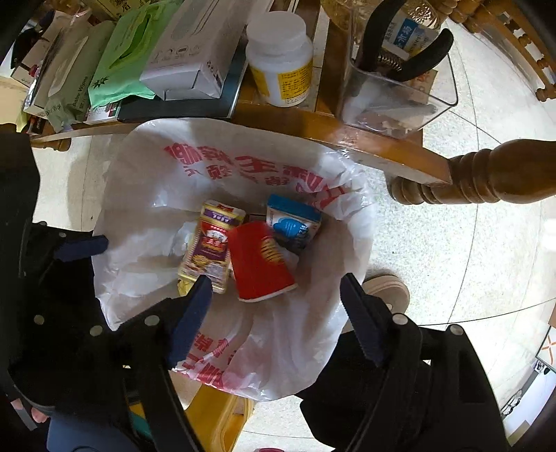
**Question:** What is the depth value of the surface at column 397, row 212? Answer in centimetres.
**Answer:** About 34.7 cm.

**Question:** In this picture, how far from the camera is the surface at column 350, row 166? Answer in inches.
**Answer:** About 5.1 in.

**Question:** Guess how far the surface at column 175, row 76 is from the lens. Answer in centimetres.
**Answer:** About 12.2 cm.

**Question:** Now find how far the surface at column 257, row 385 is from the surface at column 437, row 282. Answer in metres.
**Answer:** About 0.410 m.

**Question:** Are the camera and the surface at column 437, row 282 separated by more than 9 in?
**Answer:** Yes.

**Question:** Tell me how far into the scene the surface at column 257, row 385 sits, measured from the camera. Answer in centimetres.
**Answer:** About 15.7 cm.

